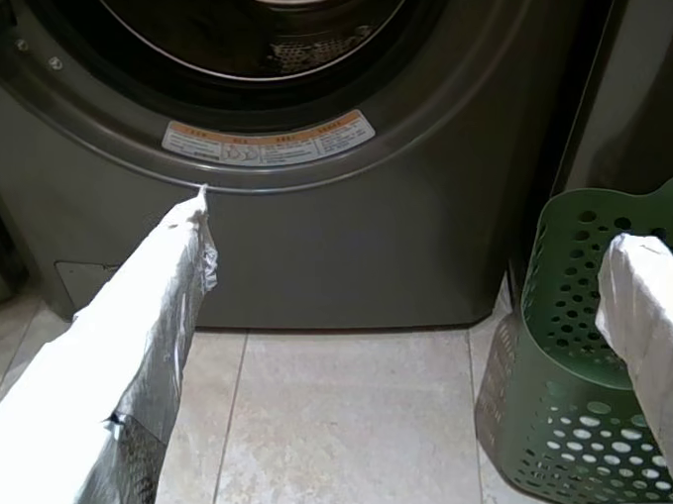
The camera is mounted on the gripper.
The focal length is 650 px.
1. At what distance from the camera does the open machine seen at (x=271, y=150) appear?
A. 7 inches
B. 15 inches
C. 30 inches
C. 30 inches
2. Taking depth into account, what's the distance between the open machine seen at (x=271, y=150) and the surface at (x=28, y=156)?
A. 22 inches
B. 5 inches
C. 3 inches
D. 11 inches
D. 11 inches
3. is the surface at (x=28, y=156) closer than 20 inches to the camera
A. No
B. Yes
A. No
4. How far back from the lens is the surface at (x=491, y=176)?
A. 7 inches
B. 18 inches
C. 30 inches
D. 11 inches
C. 30 inches
5. Which of the surface at (x=418, y=14) and the surface at (x=330, y=195) is at the greater distance from the camera?
A. the surface at (x=330, y=195)
B. the surface at (x=418, y=14)
A. the surface at (x=330, y=195)
6. How far away does the surface at (x=433, y=0) sit from the point where this was shot?
A. 18 inches
B. 50 inches
C. 36 inches
D. 26 inches
D. 26 inches
7. What's the depth to the surface at (x=586, y=251)?
A. 19 inches
B. 31 inches
C. 52 inches
B. 31 inches
